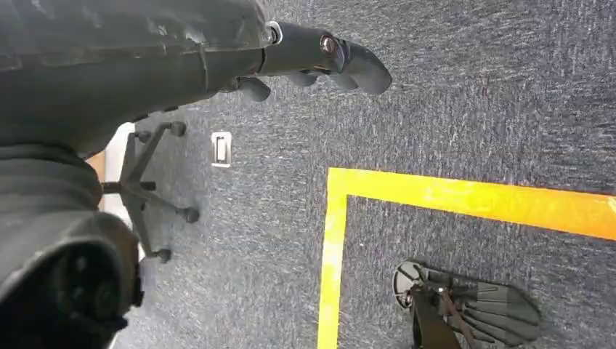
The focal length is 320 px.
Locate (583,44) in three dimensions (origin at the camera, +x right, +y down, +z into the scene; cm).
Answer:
(42.6, -20.2, 48.2)

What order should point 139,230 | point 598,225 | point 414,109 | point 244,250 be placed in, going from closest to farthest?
point 598,225, point 414,109, point 244,250, point 139,230

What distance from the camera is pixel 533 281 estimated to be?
52.9 cm

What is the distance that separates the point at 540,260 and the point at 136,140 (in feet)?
6.030

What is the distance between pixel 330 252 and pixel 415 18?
0.600 metres

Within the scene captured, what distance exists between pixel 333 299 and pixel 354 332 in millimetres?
97

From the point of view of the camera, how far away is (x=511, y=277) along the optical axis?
1.804ft

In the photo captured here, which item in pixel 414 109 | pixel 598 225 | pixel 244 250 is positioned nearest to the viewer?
pixel 598 225

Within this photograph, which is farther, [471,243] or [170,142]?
[170,142]

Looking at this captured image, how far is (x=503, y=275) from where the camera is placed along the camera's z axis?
0.560 m

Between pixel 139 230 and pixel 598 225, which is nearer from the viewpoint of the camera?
pixel 598 225

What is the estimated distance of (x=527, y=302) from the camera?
1.693 ft

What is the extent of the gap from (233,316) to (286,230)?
499mm

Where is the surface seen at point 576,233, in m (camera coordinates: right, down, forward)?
(0.421, 0.089, 0.488)

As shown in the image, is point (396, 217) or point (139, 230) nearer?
point (396, 217)

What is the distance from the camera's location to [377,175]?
0.744 m

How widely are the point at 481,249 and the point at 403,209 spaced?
0.173m

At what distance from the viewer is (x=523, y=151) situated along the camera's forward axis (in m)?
0.538

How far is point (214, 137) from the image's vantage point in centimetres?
126.6

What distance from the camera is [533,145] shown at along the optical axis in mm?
528

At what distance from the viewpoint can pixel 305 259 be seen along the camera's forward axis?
3.049 feet

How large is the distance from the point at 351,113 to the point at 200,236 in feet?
3.038

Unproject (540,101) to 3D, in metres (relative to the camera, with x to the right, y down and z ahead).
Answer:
(0.389, -0.124, 0.520)
